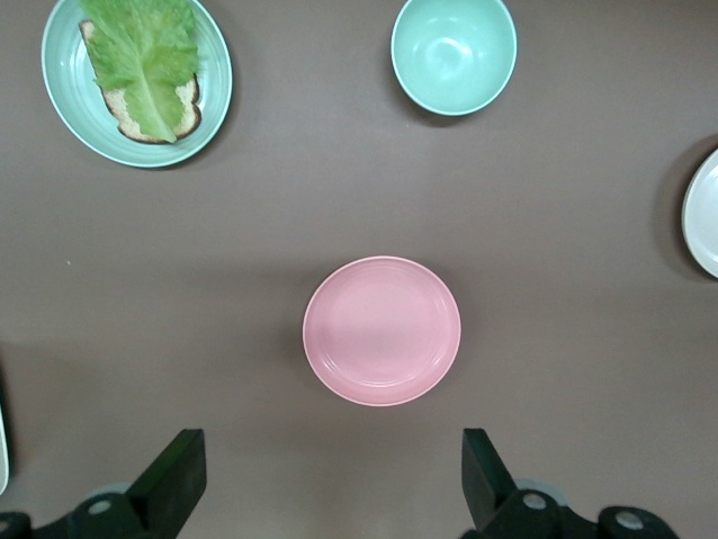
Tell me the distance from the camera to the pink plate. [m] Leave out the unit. 0.567
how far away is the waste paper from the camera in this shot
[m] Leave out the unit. waste paper not found
